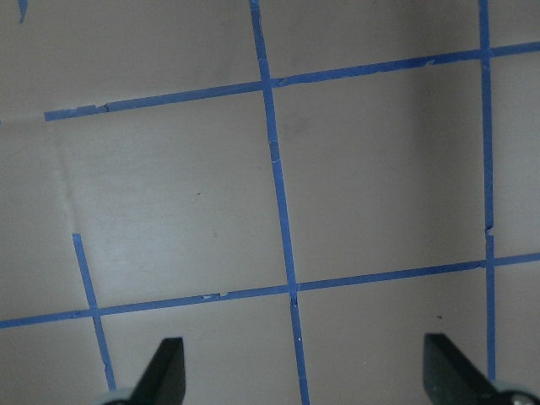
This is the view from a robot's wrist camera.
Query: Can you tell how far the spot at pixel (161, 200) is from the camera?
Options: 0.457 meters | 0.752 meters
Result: 0.457 meters
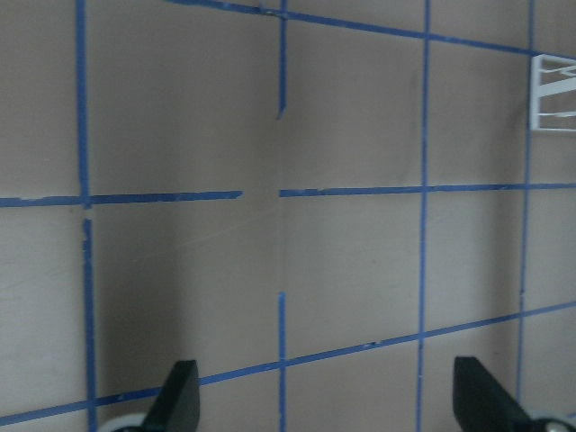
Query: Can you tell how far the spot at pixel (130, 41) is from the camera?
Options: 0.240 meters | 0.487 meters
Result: 0.487 meters
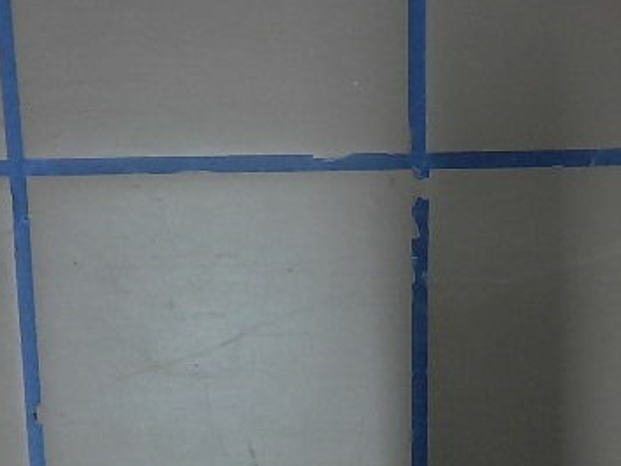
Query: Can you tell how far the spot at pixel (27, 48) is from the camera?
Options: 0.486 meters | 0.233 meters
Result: 0.486 meters
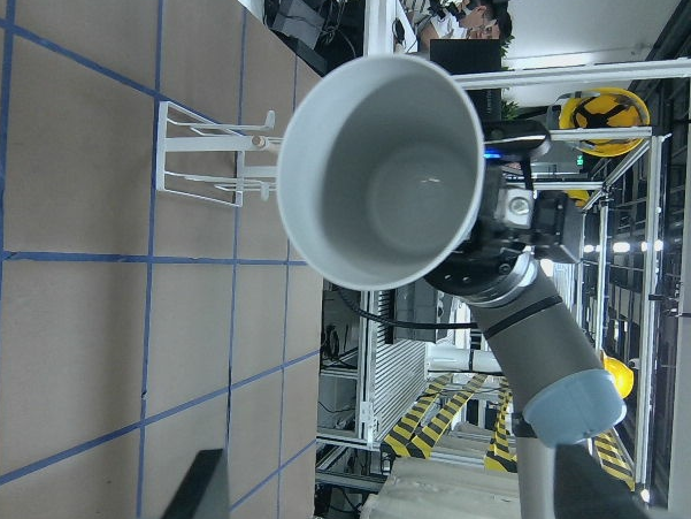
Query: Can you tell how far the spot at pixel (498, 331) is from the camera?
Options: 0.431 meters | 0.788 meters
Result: 0.431 meters
